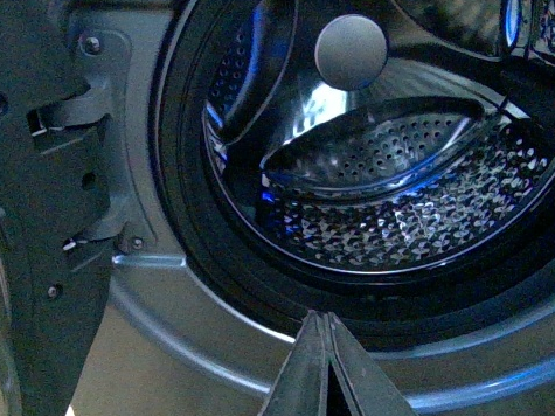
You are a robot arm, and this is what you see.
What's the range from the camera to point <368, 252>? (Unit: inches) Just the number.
28.8
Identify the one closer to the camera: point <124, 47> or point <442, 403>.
point <124, 47>
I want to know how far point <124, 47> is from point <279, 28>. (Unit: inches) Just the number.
18.0
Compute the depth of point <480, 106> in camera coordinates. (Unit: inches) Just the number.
30.6
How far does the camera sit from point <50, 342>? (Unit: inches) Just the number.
11.1
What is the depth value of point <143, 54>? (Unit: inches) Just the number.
11.3
